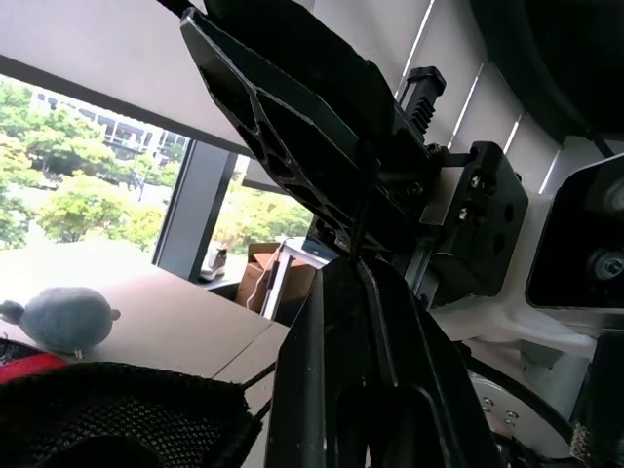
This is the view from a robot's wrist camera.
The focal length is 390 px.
Depth of the spot at [354, 241] from the viewer? Reply in plain English. 96 mm from the camera.
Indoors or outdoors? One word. Indoors
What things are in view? A black gripper, a grey-blue plush toy, black mesh fabric, something red, a cardboard box and large windows.
Which one is more in the foreground, the spot at [341, 124] or the grey-blue plush @ [63, 316]? Reply in plain English. That's the spot at [341, 124].
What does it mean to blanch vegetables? Boil them briefly, then chill in ice water.
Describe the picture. A tilted view past black gripper jaws shows a pale table with a soft toy and dark mesh fabric on it, beside windows looking out on green trees.
